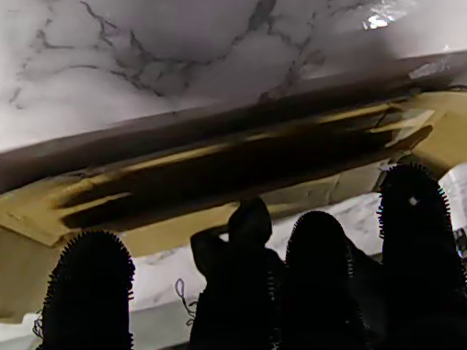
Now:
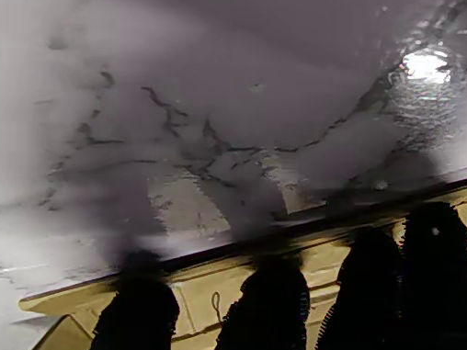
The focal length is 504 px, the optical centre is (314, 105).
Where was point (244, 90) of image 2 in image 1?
[156, 8]
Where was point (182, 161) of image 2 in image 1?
[117, 68]
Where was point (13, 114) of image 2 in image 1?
out of view
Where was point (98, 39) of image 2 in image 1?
out of view
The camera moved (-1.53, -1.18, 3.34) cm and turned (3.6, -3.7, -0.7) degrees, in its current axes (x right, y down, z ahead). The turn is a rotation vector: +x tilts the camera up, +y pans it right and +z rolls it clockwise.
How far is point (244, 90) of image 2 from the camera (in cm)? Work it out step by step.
Match in image 1: (156, 8)
Lens distortion: small
Corrected for the turn = (156, 8) rotated by (-3.6, 3.7, 0.7) degrees = (193, 40)
Parallax in x = 193 − 244 = -51 px
Pixels from centre = 193 − 314 = -121 px
Depth = (focal length × move right − pixels from centre × move ahead) / parallax = (504 × (-1.53) − (-121) × 3.34) / (-51) = (-771.12 − (-404.14)) / (-51) = -366.98 / (-51) = 7.2 cm
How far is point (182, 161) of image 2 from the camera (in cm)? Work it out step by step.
Match in image 1: (117, 68)
Lens distortion: small
Corrected for the turn = (117, 68) rotated by (-3.6, 3.7, 0.7) degrees = (154, 98)
Parallax in y = 98 − 161 = -63 px
Pixels from centre = 98 − 105 = -7 px
Depth = (focal length × move down − pixels from centre × move ahead) / parallax = (504 × (-1.18) − (-7) × 3.34) / (-63) = (-594.72 − (-23.38)) / (-63) = -571.34 / (-63) = 9.1 cm
